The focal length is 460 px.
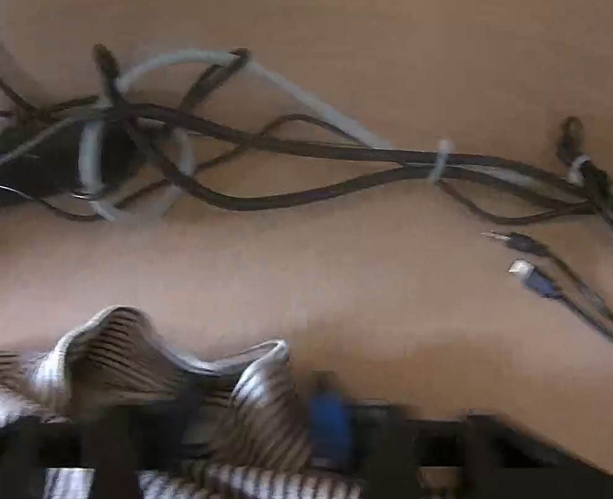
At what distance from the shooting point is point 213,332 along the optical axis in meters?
0.188

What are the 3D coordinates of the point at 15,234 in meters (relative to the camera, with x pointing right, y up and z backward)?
(-0.172, 0.011, -0.245)

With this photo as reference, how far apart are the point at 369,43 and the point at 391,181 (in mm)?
73

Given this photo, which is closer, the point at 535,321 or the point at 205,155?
the point at 535,321

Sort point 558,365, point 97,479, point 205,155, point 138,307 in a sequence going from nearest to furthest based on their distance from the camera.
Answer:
point 97,479 → point 558,365 → point 138,307 → point 205,155

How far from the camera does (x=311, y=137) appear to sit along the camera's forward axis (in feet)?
0.817

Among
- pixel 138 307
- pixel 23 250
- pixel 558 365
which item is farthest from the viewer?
pixel 23 250

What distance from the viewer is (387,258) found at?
21.4 cm

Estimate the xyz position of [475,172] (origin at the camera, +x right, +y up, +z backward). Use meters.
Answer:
(0.088, 0.040, -0.234)

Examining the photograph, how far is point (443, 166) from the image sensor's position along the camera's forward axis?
0.229 metres

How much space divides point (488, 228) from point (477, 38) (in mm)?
96

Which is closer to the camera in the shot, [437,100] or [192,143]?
[437,100]

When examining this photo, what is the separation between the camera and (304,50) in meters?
0.239

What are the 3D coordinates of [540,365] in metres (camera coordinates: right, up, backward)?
(0.094, -0.044, -0.168)

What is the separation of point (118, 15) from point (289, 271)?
18.9 centimetres

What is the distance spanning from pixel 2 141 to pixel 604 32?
1.207ft

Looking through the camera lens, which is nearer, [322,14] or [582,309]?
[582,309]

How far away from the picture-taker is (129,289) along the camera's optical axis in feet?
0.683

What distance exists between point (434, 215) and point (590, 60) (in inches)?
4.81

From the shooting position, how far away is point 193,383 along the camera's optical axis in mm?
143

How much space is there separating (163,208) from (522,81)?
20.4 cm

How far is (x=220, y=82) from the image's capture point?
0.697 ft

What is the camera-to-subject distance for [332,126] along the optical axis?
0.779 ft
